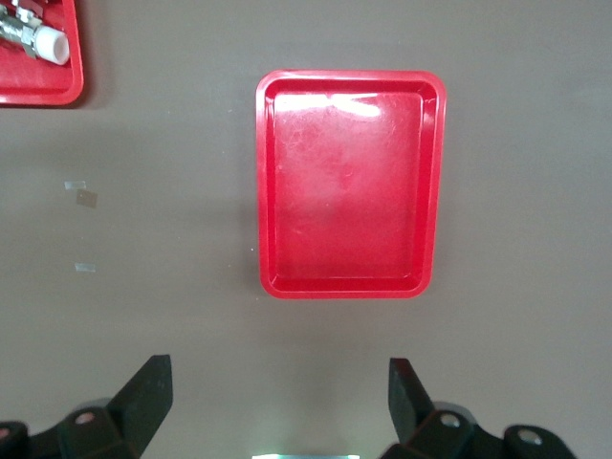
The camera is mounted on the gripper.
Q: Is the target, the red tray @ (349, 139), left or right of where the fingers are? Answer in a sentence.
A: The side of the gripper that the red tray @ (349, 139) is on is the right.
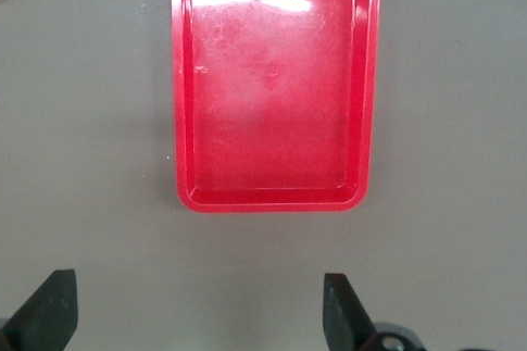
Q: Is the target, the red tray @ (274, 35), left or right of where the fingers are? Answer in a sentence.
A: The side of the gripper that the red tray @ (274, 35) is on is the right.
